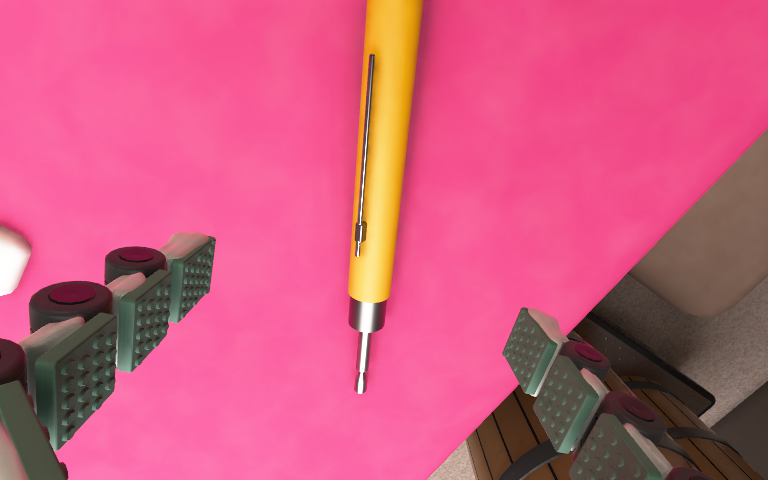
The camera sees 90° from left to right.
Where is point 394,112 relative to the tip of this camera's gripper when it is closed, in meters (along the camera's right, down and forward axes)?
(0.013, -0.107, 0.110)

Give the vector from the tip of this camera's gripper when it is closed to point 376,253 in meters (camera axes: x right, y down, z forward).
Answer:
(0.000, -0.012, 0.147)

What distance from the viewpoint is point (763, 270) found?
901mm

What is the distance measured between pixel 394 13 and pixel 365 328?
0.752 ft

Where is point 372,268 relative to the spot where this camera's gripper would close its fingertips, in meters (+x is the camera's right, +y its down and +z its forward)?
(-0.003, 0.000, 0.151)

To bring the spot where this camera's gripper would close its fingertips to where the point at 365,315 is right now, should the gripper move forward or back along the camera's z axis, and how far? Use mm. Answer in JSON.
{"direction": "forward", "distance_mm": 170}

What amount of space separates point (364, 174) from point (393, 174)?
0.021 m

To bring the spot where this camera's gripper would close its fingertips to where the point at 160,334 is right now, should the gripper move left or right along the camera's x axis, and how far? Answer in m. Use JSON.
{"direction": "left", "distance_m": 0.058}

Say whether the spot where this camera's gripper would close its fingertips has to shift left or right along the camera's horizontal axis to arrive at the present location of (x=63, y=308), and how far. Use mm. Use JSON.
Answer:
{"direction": "left", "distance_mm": 63}

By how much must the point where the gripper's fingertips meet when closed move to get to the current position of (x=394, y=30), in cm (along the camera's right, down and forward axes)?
(1.2, -15.1, 9.1)

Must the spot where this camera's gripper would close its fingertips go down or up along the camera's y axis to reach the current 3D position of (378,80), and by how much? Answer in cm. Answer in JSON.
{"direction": "up", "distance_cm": 12.5}

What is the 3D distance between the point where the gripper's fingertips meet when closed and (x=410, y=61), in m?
0.173

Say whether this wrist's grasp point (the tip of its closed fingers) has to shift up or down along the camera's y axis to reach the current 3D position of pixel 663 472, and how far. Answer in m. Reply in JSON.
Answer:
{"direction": "down", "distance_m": 0.031}

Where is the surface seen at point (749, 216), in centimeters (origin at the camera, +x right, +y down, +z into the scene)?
(80.3, -5.2, 85.2)

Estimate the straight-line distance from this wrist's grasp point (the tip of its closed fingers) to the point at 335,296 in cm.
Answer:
19.6

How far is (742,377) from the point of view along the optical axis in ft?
4.411

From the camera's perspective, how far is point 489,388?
0.380 meters

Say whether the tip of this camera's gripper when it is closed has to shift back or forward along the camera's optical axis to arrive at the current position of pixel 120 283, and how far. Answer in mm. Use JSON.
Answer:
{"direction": "back", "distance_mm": 49}

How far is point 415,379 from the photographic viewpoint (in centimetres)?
37.2

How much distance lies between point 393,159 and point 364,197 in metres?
0.034
